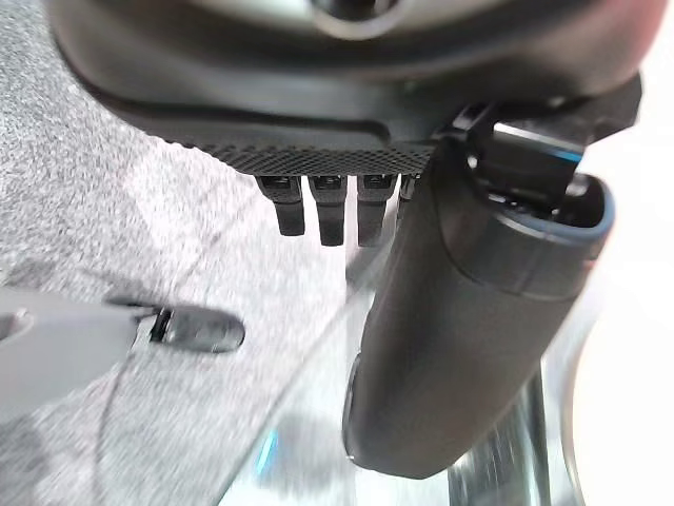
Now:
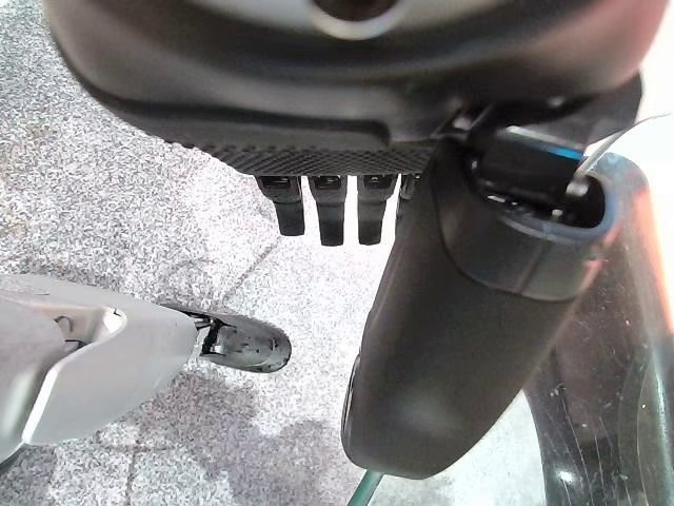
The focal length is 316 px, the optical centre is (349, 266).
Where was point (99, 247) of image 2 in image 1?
[46, 244]
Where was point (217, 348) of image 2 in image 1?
[169, 335]
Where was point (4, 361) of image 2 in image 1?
out of view
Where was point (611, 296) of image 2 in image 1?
hidden
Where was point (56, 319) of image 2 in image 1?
out of view
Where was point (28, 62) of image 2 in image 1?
out of view
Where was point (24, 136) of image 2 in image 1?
out of view
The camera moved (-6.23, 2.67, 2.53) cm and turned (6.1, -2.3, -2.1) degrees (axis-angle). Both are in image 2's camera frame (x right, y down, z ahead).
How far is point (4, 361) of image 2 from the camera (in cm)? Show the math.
Same point in image 1: out of view, so can't triangulate
Depth by eye ≈ 11.2 cm
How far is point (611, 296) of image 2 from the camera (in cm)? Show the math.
Same point in image 1: hidden, so can't triangulate
Depth by eye ≈ 21.0 cm
